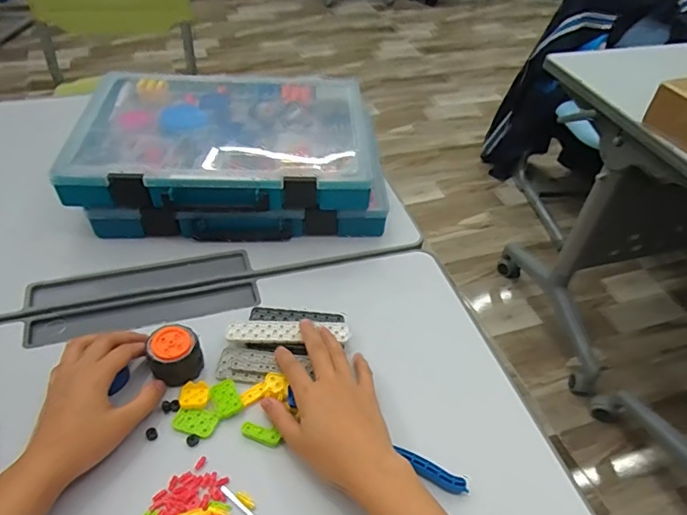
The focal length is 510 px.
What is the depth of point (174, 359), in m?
0.470
